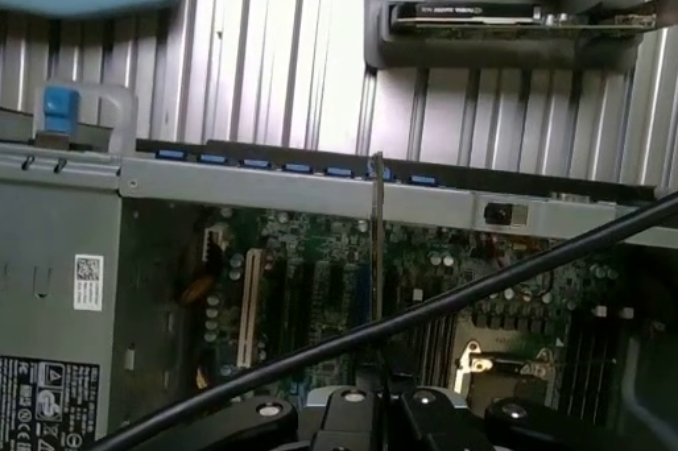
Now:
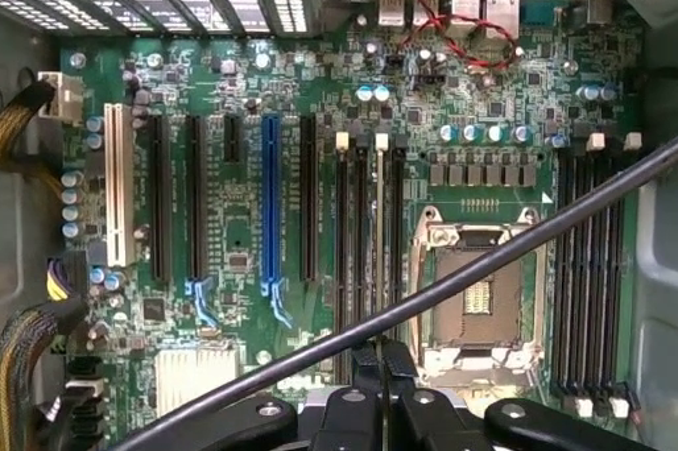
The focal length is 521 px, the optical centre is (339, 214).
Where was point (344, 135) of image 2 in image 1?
[419, 291]
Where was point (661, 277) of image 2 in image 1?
[636, 412]
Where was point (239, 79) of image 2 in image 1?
[343, 237]
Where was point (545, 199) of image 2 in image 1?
[558, 343]
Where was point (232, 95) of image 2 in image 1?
[337, 248]
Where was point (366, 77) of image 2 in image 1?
[436, 243]
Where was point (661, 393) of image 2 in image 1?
out of view
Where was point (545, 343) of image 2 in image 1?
hidden
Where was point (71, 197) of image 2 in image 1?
[214, 313]
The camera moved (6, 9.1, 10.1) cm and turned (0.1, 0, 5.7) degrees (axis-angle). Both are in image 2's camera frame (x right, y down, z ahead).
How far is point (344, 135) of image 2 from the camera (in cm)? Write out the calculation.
Same point in image 1: (419, 291)
Lens distortion: small
Corrected for the turn = (419, 291) rotated by (-0.1, 0, -5.7) degrees = (426, 284)
Disparity in y = 284 - 135 = 149 px
Pixels from centre = 284 - 214 = 70 px
Depth = (focal length × move down - pixels from centre × move ahead) / disparity = (521 × 9.1 - 70 × 10.1) / 149 = (4741.1 - 707) / 149 = 4034.1 / 149 = 27.1 cm
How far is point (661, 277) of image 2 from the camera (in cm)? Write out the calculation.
Same point in image 1: (636, 412)
Lens distortion: small
Corrected for the turn = (636, 412) rotated by (-0.1, 0, -5.7) degrees = (654, 383)
Disparity in y = 383 - 277 = 106 px
Pixels from centre = 383 - 214 = 169 px
Depth = (focal length × move down - pixels from centre × move ahead) / disparity = (521 × 9.1 - 169 × 10.1) / 106 = (4741.1 - 1706.9) / 106 = 3034.2 / 106 = 28.6 cm
